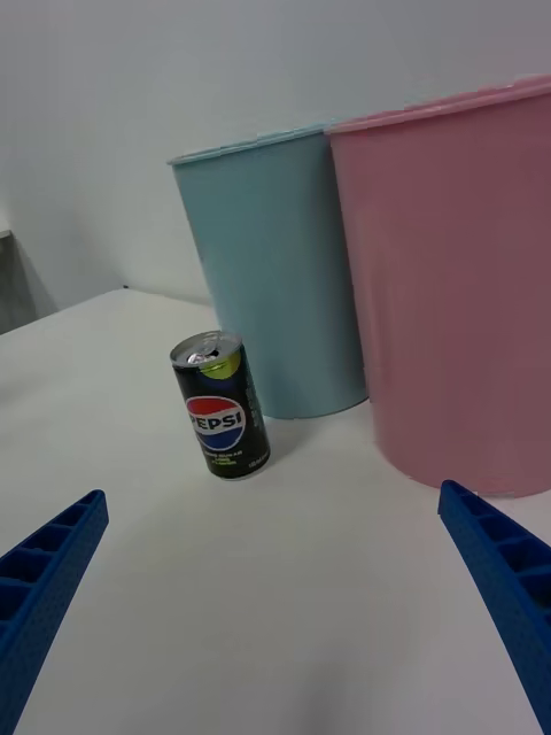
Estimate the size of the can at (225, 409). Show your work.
Real size ≈ 11.2 cm
Edge pixels: (200, 333), (247, 474)
Size in the image = √((247 - 200)² + (474 - 333)²) = 149 px
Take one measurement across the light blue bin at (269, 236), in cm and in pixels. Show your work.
Real size ≈ 22.0 cm
Edge pixels: (246, 143), (313, 416)
Size in the image = √((313 - 246)² + (416 - 143)²) = 281 px
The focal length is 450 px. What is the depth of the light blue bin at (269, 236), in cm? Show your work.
Depth = focal length × real size / size in the image = 450 × 22.0 / 281 = 35.2 cm
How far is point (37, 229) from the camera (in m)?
1.161
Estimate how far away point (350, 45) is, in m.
0.368
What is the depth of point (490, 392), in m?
0.246
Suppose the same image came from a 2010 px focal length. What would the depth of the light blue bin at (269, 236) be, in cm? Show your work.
Depth = focal length × real size / size in the image = 2010 × 22.0 / 281 = 157.4 cm
